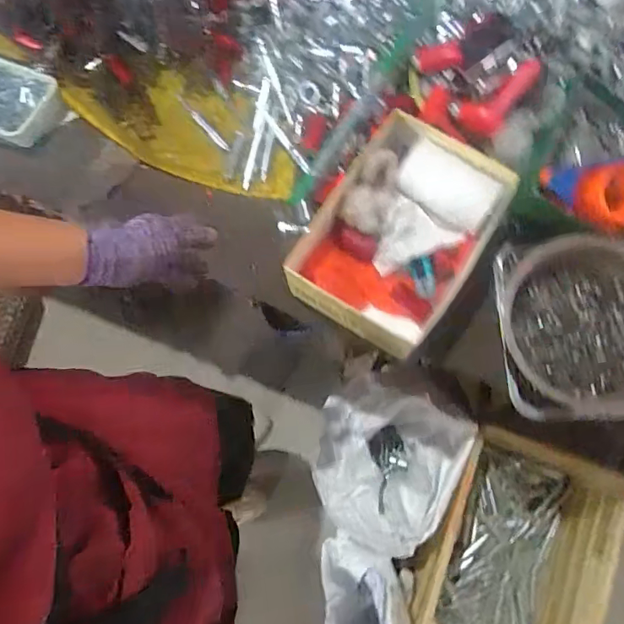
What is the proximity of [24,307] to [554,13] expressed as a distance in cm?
136.7

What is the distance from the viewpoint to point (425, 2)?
2.500 ft

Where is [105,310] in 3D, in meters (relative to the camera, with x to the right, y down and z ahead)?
(-0.563, -0.004, 1.357)

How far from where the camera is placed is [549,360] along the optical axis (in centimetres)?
62.1

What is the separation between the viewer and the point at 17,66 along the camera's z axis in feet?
2.753

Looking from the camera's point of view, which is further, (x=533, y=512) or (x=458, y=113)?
(x=533, y=512)

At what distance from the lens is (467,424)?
95.1 cm

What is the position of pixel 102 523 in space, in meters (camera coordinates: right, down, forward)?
(-0.159, 0.162, 0.378)

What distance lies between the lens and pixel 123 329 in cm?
135.0

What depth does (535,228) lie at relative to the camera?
0.650 m

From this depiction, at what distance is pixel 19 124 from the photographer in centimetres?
82.3

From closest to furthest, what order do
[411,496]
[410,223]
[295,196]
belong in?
[410,223], [295,196], [411,496]

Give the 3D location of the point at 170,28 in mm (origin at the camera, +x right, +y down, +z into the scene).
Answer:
(-237, -476, 830)

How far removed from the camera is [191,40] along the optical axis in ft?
2.742

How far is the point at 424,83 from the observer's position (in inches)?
29.18

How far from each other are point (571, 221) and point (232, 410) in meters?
0.611

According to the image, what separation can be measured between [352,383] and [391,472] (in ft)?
0.937

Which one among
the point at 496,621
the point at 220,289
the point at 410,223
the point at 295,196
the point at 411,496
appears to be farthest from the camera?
the point at 220,289

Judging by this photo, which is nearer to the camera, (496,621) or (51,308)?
(496,621)

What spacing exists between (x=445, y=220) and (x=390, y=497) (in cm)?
56.5

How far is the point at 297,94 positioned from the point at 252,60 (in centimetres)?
12.8

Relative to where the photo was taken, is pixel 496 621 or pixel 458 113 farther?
pixel 496 621

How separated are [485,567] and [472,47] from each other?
1060mm
